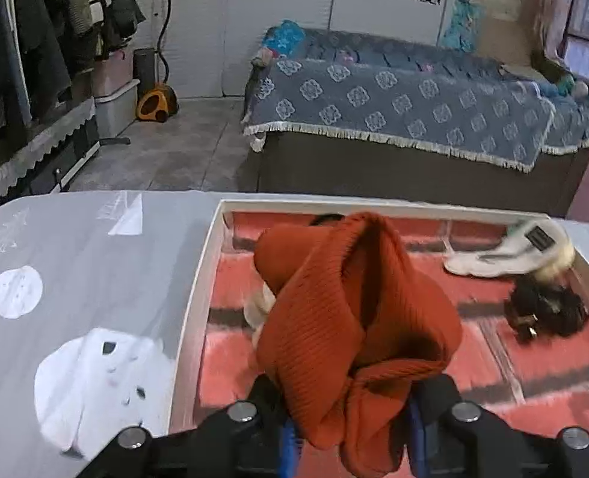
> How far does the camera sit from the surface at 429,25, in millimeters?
2826 millimeters
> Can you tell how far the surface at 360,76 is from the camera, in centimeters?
127.5 centimeters
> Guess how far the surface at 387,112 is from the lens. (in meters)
1.353 meters
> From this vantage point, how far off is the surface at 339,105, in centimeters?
133.4 centimeters
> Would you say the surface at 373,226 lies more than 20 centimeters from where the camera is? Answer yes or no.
no
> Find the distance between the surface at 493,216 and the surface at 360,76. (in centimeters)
111.5 centimeters
